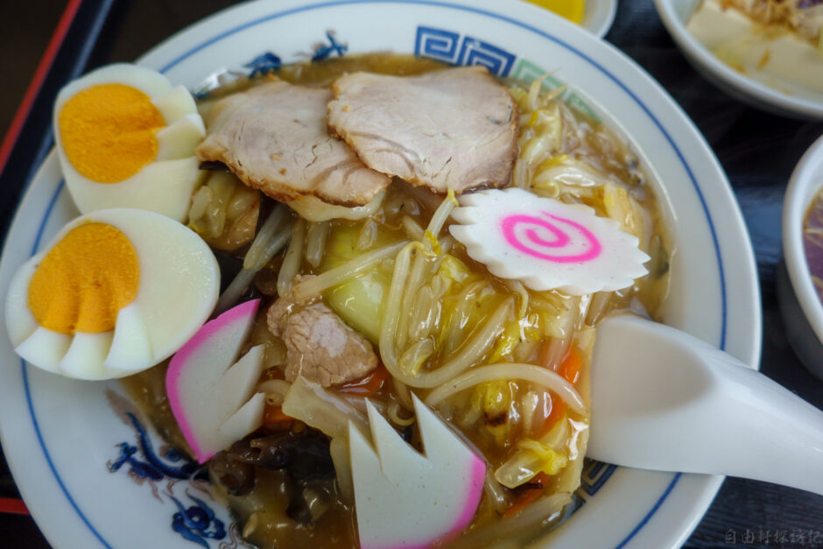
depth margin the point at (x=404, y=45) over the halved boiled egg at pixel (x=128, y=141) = 0.04 m
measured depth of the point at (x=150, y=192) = 0.16 m
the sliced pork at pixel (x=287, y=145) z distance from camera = 0.16 m
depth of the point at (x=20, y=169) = 0.20 m
